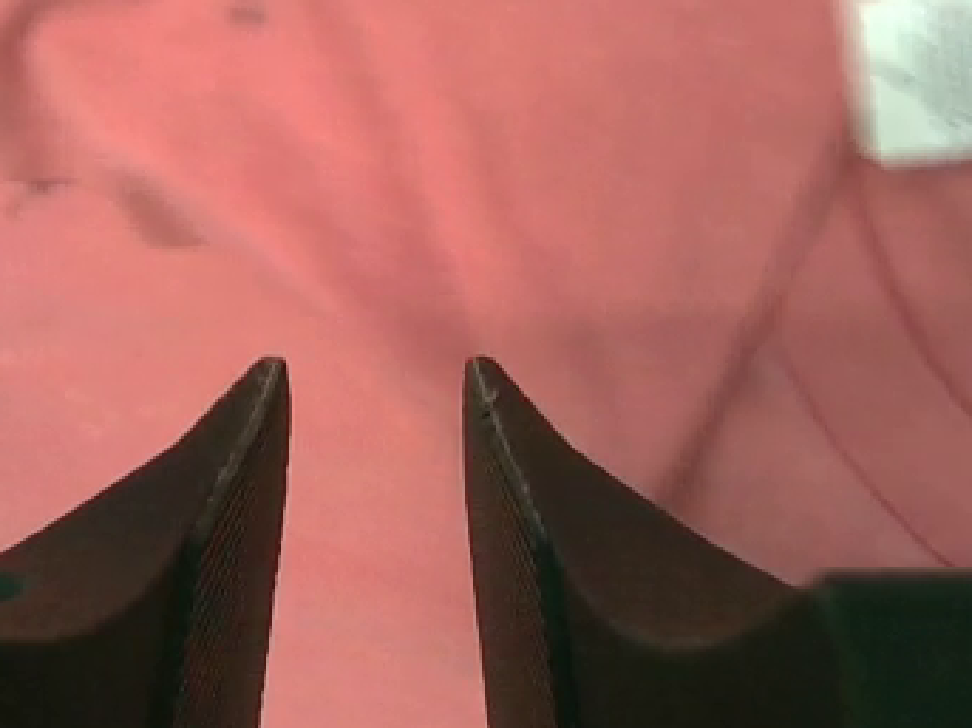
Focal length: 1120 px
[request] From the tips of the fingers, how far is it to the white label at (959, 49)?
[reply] 9.5 centimeters
